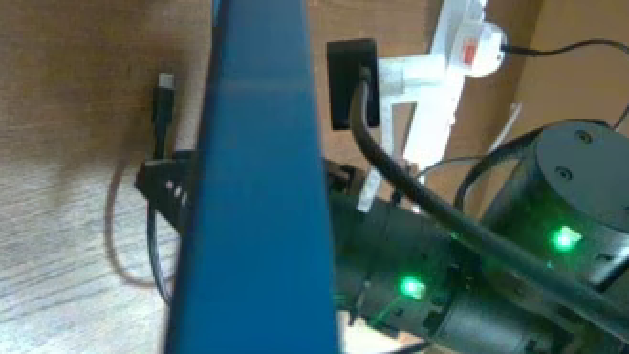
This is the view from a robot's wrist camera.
distance camera to the surface at (190, 12): 0.319 m
camera depth of the surface at (316, 35): 0.433 m
distance the surface at (73, 129) to the surface at (8, 146): 0.033 m
nearer item, the surface at (582, 286) vs the surface at (524, 73): the surface at (582, 286)
